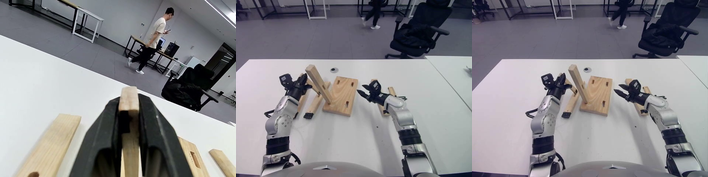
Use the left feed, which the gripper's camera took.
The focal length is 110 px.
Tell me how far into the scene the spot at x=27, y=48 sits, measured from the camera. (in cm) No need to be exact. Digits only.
37
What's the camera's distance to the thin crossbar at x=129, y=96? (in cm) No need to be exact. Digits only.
8
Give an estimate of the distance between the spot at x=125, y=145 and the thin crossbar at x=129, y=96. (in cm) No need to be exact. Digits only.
3
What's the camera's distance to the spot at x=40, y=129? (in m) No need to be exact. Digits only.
0.19
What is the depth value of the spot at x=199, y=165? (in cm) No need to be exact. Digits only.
24
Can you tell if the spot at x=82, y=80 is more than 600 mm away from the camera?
No.
